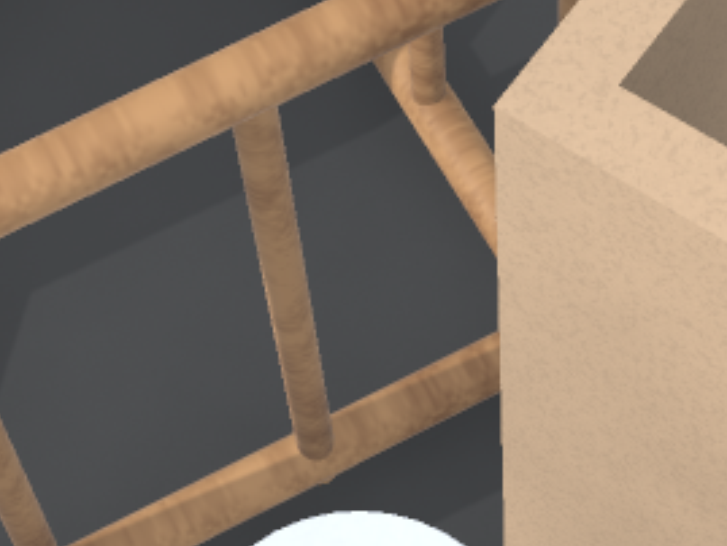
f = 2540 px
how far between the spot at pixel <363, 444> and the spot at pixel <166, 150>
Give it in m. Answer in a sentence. The 3D distance between the spot at pixel <363, 444> and the spot at pixel <166, 150> comes to 0.122 m.
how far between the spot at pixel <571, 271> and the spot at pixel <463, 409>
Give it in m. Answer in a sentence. The 3D distance between the spot at pixel <571, 271> and the spot at pixel <463, 409> comes to 0.145 m.
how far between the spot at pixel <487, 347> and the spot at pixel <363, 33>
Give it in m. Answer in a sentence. The 3D distance between the spot at pixel <487, 347> and the spot at pixel <363, 33> comes to 0.123 m.
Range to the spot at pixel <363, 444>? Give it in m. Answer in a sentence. From the viewpoint of this photo, the spot at pixel <363, 444> is 0.434 m away.
